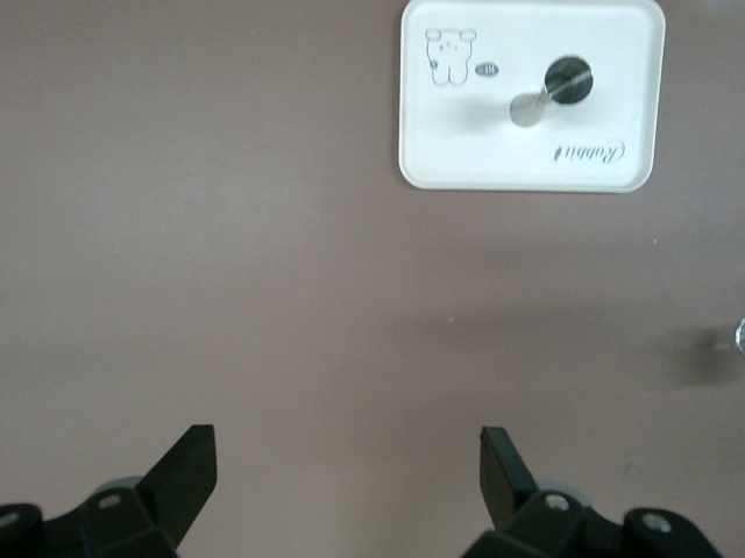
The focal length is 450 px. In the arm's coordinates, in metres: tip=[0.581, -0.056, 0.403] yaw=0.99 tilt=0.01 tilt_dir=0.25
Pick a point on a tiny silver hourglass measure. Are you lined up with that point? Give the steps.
Tiny silver hourglass measure: pixel (558, 87)
Where the gripper would land: (364, 301)
Error right in the picture ≈ 0.190 m
Error up in the picture ≈ 0.218 m
Picture right, in the arm's axes = (cos(yaw), sin(yaw)) = (cos(0.99), sin(0.99)) = (0.549, 0.836)
Picture up, in the arm's axes = (-sin(yaw), cos(yaw)) = (-0.836, 0.549)
Move = error right · picture right + error up · picture up = 0.190 · (0.549, 0.836) + 0.218 · (-0.836, 0.549) = (-0.078, 0.279) m
Goal = tip + move = (0.581, -0.056) + (-0.078, 0.279) = (0.503, 0.223) m
Length of the move = √((-0.078)² + 0.279²) = 0.290 m
Lined up (within 0.02 m)? 0.290 ≥ 0.02, so no
